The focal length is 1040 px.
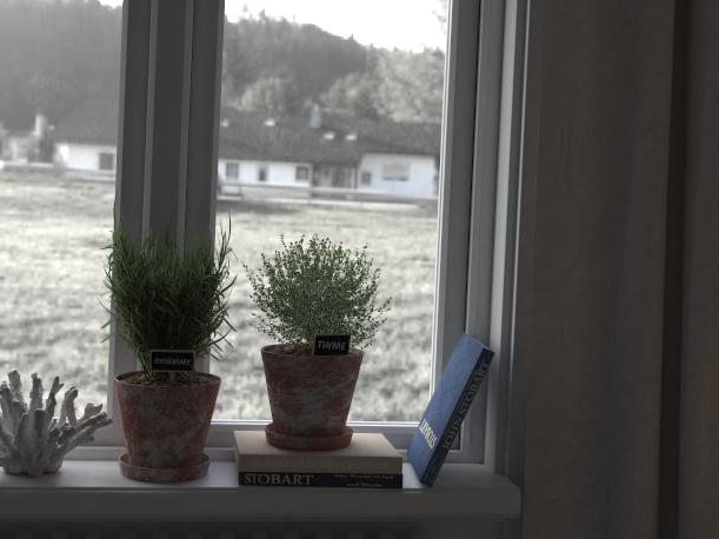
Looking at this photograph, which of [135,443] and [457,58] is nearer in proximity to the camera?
[135,443]

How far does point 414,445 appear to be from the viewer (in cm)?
165

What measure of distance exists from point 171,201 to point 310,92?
29 centimetres

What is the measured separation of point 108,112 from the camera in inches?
64.2

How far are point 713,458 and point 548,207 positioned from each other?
0.43m

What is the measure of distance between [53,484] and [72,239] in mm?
384

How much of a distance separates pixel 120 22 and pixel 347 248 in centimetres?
50

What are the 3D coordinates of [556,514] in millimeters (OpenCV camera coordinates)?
(293, 366, 1564)

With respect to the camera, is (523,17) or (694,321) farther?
(523,17)

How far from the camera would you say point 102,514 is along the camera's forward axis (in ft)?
4.79

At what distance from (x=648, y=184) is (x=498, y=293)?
0.29 m

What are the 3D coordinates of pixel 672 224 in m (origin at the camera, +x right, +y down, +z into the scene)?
(0.48, -0.07, 1.57)

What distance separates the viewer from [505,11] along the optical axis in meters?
1.65

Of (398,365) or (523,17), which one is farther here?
(398,365)

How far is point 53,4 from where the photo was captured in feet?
5.28

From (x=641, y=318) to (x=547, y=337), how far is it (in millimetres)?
138

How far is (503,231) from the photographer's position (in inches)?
63.9

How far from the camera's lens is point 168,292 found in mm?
1504

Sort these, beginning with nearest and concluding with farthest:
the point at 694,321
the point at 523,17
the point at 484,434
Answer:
the point at 694,321
the point at 523,17
the point at 484,434

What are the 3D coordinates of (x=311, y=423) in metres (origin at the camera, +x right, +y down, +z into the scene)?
(-0.07, 0.22, 1.53)

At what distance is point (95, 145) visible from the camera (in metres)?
1.63

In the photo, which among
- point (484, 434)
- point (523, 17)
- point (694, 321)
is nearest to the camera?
point (694, 321)

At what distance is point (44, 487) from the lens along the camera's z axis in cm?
145
